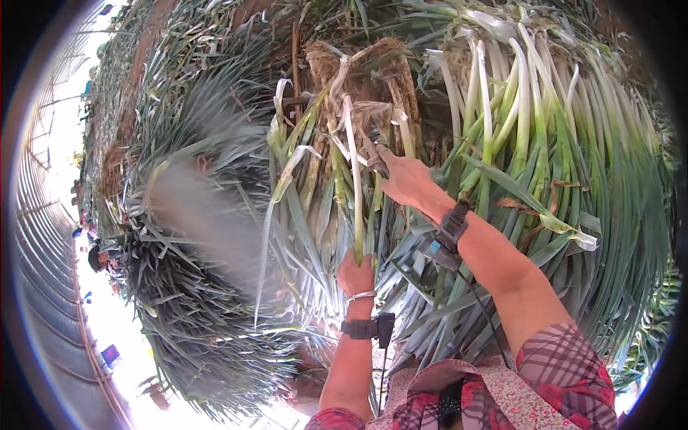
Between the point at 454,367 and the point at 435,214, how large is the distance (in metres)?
0.241

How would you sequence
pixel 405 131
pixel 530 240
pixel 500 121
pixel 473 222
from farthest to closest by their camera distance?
pixel 405 131 → pixel 500 121 → pixel 530 240 → pixel 473 222

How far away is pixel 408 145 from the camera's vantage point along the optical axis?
1.686 feet

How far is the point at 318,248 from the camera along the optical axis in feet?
2.007

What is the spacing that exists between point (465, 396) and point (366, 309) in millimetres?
235

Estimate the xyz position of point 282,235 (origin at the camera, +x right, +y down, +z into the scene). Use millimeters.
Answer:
(-195, 39, 601)

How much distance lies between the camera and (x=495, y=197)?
0.364 metres

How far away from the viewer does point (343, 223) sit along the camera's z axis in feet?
1.946

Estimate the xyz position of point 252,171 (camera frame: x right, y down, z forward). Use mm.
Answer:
(-393, -198, 792)

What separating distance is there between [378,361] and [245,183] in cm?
124.5

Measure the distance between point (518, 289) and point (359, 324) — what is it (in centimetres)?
26.6

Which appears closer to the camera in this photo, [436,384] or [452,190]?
[436,384]

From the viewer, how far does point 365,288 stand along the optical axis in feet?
1.293

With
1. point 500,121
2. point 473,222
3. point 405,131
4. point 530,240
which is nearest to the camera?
point 473,222

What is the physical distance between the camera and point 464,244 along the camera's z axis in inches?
10.97

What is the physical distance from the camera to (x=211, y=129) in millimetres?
684

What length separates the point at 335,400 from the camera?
26.8cm

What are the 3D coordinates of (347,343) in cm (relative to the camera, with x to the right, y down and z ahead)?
(-0.7, 21.3, 34.5)

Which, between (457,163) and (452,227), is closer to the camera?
(452,227)

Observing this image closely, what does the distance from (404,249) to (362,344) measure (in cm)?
25.8

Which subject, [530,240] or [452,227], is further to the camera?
[530,240]

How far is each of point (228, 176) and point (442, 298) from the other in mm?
835

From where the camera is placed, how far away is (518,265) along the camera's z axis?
0.222 metres
